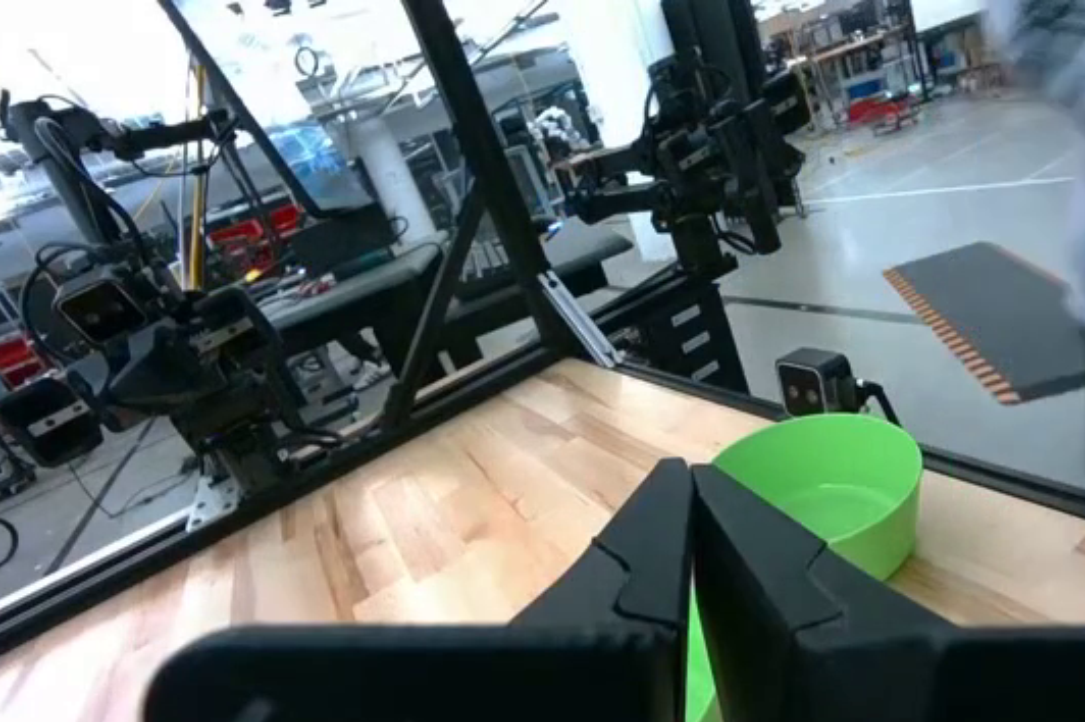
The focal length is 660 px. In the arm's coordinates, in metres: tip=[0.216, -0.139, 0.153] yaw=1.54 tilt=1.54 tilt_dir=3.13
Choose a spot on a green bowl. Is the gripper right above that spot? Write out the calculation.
Green bowl: pixel (827, 486)
Going straight down, the gripper lands: below the image
Offset right in the image ≈ 0.051 m
Offset up in the image ≈ 0.229 m
Image right, in the arm's axes = (cos(yaw), sin(yaw)) = (cos(1.54), sin(1.54)) = (0.031, 1.000)
Image up, in the arm's axes = (-sin(yaw), cos(yaw)) = (-1.000, 0.031)
Move = offset right × image right + offset up × image up = 0.051 × (0.031, 1.000) + 0.229 × (-1.000, 0.031) = (-0.227, 0.058) m
Target = tip + move = (0.216, -0.139) + (-0.227, 0.058) = (-0.011, -0.081) m
Distance to move = √((-0.227)² + 0.058²) = 0.234 m
Lined up (within 0.02 m)? 0.234 ≥ 0.02, so no
